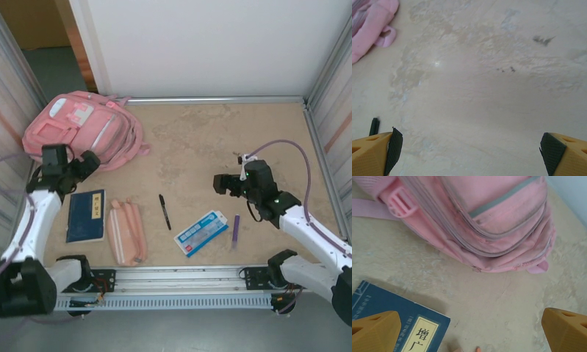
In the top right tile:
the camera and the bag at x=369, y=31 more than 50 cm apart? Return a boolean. False
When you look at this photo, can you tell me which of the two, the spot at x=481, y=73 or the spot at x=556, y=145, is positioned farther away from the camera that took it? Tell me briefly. The spot at x=481, y=73 is the farther one.
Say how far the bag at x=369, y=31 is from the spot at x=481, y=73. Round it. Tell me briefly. Straight line: 30 cm.
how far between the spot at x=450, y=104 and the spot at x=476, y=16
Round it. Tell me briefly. approx 21 cm
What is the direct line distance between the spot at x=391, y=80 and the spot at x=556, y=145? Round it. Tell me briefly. 33 cm or so.
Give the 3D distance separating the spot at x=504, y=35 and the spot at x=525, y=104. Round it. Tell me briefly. Around 14 cm, point to point.
